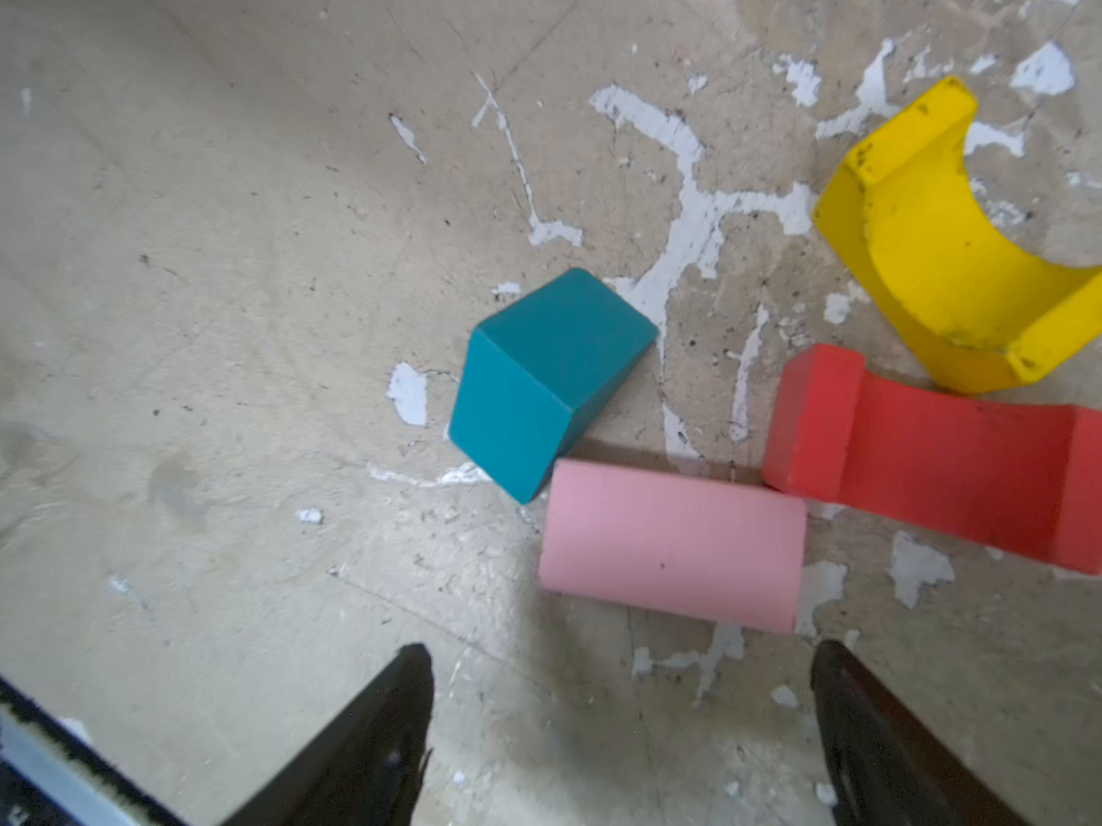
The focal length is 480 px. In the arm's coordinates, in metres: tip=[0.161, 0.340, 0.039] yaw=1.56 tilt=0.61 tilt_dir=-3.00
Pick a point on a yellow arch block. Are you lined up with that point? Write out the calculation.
Yellow arch block: pixel (992, 312)
Spot straight below the gripper: (626, 623)
Error right in the picture ~ 0.084 m
Error up in the picture ~ 0.069 m
Picture right, in the arm's axes = (cos(yaw), sin(yaw)) = (cos(1.56), sin(1.56)) = (0.011, 1.000)
Picture up, in the arm's axes = (-sin(yaw), cos(yaw)) = (-1.000, 0.011)
Move = error right * picture right + error up * picture up = 0.084 * (0.011, 1.000) + 0.069 * (-1.000, 0.011) = (-0.068, 0.085) m
Target = tip + move = (0.161, 0.340) + (-0.068, 0.085) = (0.093, 0.425) m
Distance to move = sqrt((-0.068)**2 + 0.085**2) = 0.109 m
Lined up (within 0.02 m)? 0.109 >= 0.02, so no
